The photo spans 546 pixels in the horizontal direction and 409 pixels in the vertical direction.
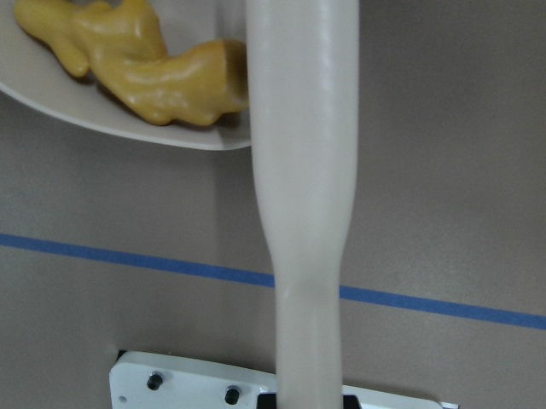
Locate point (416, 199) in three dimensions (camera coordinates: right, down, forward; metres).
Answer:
(0.086, -0.002, 0.238)

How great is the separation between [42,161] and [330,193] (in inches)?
8.81

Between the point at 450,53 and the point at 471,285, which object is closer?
the point at 450,53

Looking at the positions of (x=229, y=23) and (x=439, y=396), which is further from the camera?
(x=439, y=396)

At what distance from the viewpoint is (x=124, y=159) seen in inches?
10.04

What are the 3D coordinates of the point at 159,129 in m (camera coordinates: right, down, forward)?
(-0.061, -0.040, 0.211)

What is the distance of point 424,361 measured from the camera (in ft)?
0.914

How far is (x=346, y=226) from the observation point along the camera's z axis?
13.2cm

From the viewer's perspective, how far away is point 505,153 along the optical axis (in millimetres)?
222

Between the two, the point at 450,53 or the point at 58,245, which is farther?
the point at 58,245

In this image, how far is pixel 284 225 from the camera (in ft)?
0.410

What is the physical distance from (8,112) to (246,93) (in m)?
0.168

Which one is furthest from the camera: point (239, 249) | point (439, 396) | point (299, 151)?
point (439, 396)

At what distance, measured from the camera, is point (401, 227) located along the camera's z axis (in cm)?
24.6

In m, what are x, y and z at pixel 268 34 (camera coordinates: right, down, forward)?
(-0.002, -0.052, 0.121)

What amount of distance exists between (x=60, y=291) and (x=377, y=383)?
0.813 feet

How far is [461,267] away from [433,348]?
0.065 m

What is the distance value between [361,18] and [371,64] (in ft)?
0.079

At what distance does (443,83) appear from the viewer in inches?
8.40

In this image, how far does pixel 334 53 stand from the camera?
0.121 m

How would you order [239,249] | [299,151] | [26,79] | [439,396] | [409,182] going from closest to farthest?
[299,151], [26,79], [409,182], [239,249], [439,396]

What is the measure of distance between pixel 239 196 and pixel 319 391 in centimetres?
14.8

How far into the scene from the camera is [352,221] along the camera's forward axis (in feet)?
0.815
